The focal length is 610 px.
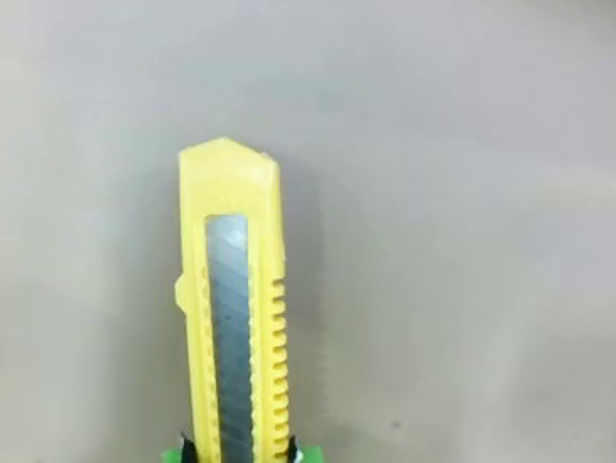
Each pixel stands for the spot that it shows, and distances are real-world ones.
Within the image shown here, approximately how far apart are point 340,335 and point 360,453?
3.7cm

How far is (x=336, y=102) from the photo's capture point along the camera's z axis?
156mm

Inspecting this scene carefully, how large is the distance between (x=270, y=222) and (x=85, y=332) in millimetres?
61

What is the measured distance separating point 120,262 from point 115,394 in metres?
0.036

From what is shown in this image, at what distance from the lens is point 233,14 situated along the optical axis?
14.9 centimetres

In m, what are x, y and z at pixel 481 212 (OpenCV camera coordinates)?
(0.048, -0.006, 0.166)

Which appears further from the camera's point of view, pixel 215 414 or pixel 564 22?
pixel 564 22

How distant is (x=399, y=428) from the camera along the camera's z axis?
170mm

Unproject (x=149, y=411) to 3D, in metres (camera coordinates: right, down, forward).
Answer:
(-0.043, 0.049, 0.158)

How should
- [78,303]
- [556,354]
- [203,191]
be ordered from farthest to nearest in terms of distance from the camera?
1. [556,354]
2. [78,303]
3. [203,191]

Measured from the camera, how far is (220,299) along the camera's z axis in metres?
0.135

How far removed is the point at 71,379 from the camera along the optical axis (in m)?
0.154

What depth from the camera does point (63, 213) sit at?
0.148 metres

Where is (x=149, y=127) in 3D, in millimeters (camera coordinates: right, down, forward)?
(-39, -27, 149)

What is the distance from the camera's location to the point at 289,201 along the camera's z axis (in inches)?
6.18

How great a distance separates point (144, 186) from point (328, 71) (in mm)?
55

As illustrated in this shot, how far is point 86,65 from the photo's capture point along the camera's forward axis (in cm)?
14.4

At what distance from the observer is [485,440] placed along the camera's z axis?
0.574 feet

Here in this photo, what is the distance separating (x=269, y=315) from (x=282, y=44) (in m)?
0.068

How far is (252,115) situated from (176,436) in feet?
0.291

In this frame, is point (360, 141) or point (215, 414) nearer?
point (215, 414)

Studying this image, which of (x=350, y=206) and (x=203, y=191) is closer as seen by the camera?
(x=203, y=191)

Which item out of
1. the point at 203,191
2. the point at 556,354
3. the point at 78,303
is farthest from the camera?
the point at 556,354
